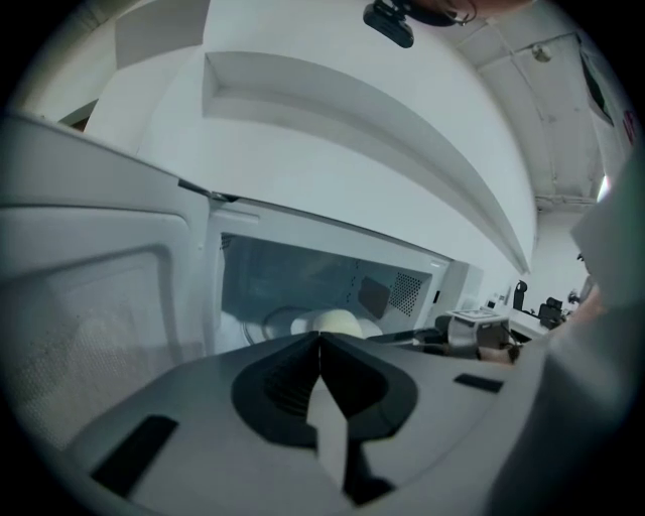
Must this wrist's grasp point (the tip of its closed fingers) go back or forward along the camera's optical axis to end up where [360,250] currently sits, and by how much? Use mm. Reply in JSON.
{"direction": "forward", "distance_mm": 48}

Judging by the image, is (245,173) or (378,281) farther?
(245,173)

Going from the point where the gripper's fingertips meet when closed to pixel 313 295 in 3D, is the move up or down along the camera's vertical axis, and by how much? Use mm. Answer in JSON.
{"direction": "down", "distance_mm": 53}

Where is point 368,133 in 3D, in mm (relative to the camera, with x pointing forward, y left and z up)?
(467, -174, 474)

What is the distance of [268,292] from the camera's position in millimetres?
388

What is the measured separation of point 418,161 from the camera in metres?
0.546

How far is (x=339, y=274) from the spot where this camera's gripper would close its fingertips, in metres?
0.336

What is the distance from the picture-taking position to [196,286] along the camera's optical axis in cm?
10.3

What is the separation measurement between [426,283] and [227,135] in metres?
0.645

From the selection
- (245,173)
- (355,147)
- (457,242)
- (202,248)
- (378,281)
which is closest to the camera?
(202,248)

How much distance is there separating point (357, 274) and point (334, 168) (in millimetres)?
351

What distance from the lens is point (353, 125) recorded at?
0.448m

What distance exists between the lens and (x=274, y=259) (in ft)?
1.281

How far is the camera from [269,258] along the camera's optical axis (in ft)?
1.266

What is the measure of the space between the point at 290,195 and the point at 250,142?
21.7 centimetres

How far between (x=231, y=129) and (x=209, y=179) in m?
0.181

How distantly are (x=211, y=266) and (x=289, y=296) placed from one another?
30.1 cm

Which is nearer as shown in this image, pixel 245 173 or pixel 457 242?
pixel 245 173

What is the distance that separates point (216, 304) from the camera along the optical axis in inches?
5.18

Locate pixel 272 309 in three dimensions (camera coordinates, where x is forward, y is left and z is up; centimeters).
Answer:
(33.9, 11.7, -12.1)

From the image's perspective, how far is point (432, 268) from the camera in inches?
7.83

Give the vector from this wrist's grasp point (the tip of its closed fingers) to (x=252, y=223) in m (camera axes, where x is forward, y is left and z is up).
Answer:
(0.014, 0.069, 0.084)

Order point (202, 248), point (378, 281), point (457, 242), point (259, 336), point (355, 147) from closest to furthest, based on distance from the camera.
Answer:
1. point (202, 248)
2. point (259, 336)
3. point (378, 281)
4. point (355, 147)
5. point (457, 242)

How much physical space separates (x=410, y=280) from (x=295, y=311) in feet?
0.872

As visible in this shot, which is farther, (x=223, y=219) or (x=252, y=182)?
(x=252, y=182)

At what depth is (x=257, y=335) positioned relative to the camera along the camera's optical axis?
23.9 centimetres

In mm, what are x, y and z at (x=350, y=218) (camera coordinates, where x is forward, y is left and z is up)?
(504, -95, 138)
